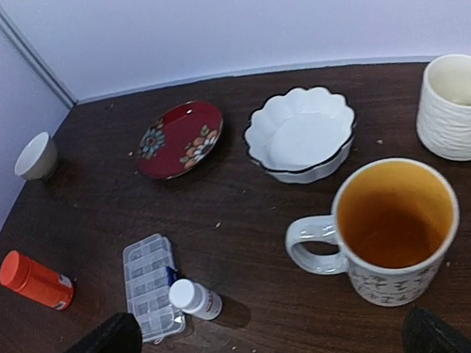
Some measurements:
If the yellow-lined mug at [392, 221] and the white bottle at [189, 296] are sorted by x with reverse=True, which ends up last, the yellow-lined mug or the white bottle at [189, 296]?
the white bottle
Which side of the yellow-lined mug needs a block so the round orange cap at [15, 264] can't slide sideways into it, right or left, from the camera's view?
left
To push the white bottle at [189, 296] toward the round orange cap at [15, 264], should I put my hand on the right or left side of the white bottle at [189, 296], as seen from the camera?
right
In top-left-origin pixel coordinates, would checking whether the y of the white bottle at [189, 296] exceeds the y of the yellow-lined mug return true?
yes
